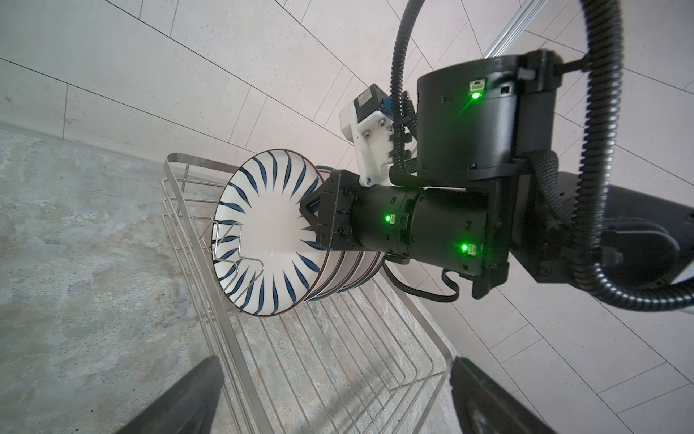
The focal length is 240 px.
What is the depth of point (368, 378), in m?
0.400
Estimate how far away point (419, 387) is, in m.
0.455
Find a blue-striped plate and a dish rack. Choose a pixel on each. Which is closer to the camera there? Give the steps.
Blue-striped plate: at (266, 190), depth ≈ 33.8 cm
Dish rack: at (343, 365), depth ≈ 38.7 cm
Depths: 33.8 < 38.7
Closer: blue-striped plate
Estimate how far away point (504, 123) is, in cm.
13.1
